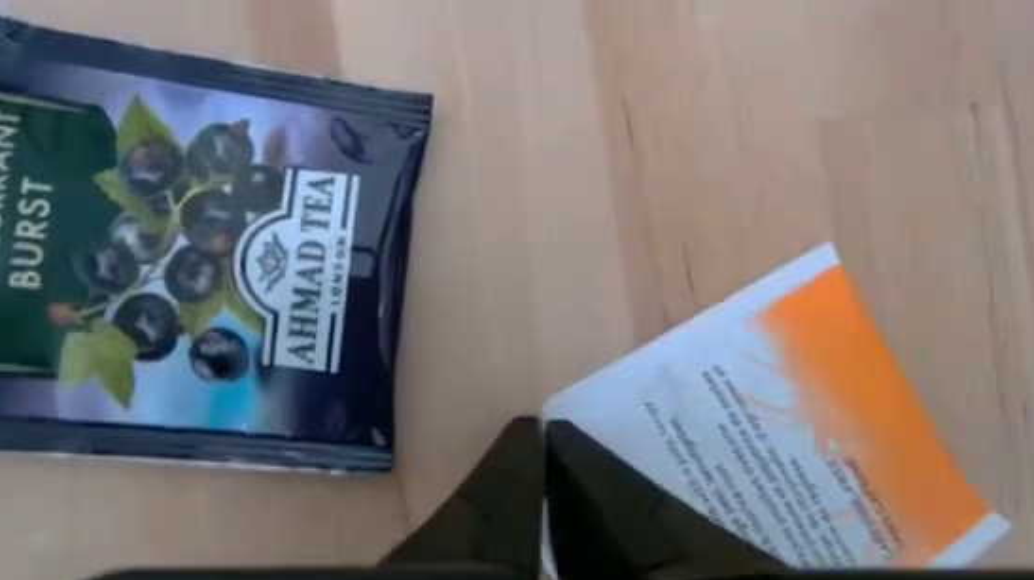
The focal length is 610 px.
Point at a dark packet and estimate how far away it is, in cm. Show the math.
Position in the image: (144, 254)
Endpoints: (125, 456), (170, 53)
Size in the image = sqrt((170 - 125)^2 + (456 - 53)^2) = 406 px
Actual size ≈ 5.7 cm
Distance = focal length * actual size / size in the image = 610 * 5.7 / 406 = 8.6 cm
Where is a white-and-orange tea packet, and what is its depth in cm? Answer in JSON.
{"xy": [760, 409], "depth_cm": 10.5}
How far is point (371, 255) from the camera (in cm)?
9.1
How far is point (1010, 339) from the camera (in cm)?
11.7
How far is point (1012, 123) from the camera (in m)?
0.115
